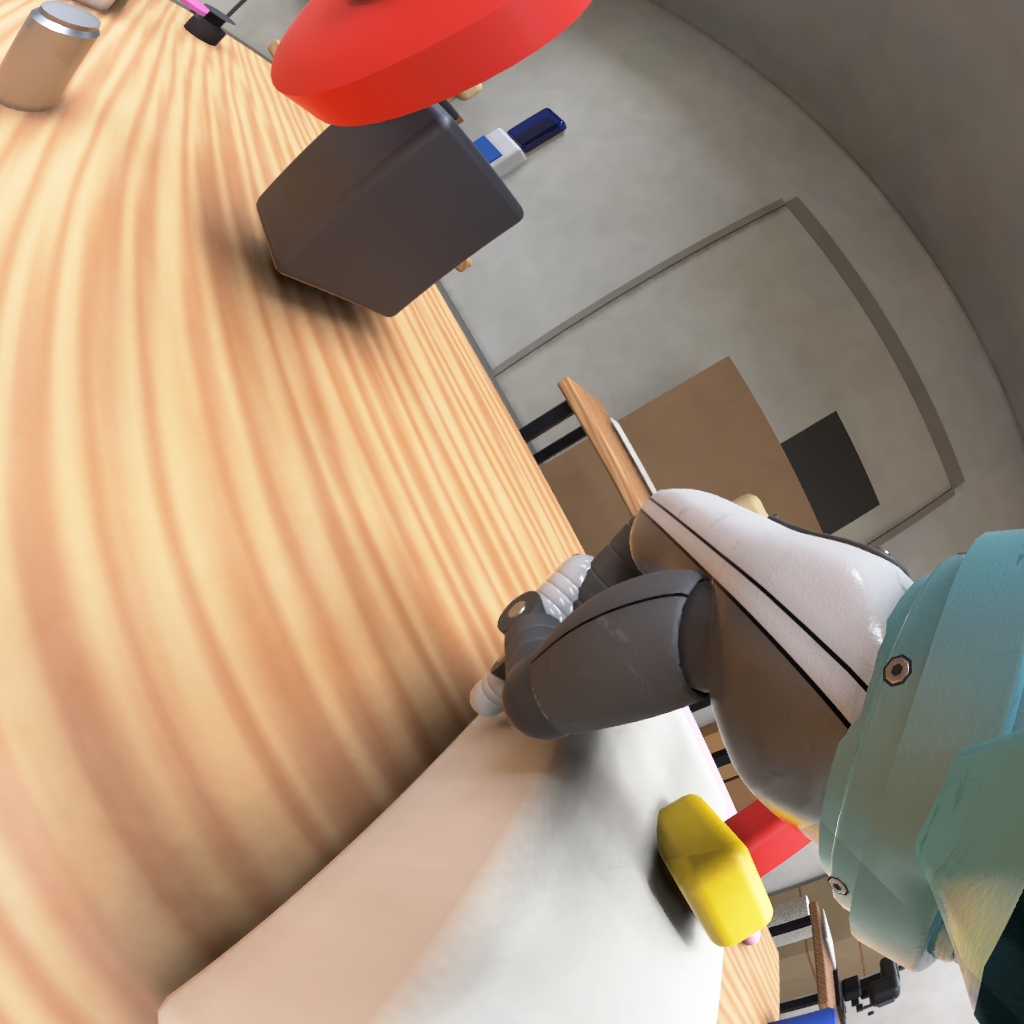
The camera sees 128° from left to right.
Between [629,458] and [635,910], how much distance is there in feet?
6.065

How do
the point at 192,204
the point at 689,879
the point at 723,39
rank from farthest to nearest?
the point at 723,39 > the point at 192,204 > the point at 689,879

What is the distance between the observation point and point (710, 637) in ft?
0.237

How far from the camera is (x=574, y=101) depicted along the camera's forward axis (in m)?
3.230

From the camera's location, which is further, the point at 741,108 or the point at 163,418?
the point at 741,108

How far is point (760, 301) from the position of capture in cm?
290.8

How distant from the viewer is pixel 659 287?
10.443 feet

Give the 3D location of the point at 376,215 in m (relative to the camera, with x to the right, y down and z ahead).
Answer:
(-0.075, -0.164, 0.210)

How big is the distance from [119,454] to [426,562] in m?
0.168

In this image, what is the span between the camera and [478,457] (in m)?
0.393

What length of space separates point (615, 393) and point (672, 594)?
3533mm

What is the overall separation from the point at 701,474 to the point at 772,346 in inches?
53.54

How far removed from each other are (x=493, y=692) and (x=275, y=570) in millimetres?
94

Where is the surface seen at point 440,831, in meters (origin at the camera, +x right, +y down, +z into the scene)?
(-0.017, 0.076, 0.090)

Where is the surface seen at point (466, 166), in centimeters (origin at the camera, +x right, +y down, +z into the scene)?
(-2.5, -19.1, 20.3)

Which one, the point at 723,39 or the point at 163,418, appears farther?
the point at 723,39

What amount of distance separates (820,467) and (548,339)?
7.740 feet

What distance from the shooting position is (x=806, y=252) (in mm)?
2701

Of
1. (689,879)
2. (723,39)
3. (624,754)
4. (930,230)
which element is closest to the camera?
(689,879)

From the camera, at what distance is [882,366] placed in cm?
259.1

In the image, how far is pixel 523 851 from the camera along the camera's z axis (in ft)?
0.240

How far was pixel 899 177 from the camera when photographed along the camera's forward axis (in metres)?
2.009

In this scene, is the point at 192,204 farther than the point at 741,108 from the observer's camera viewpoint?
No
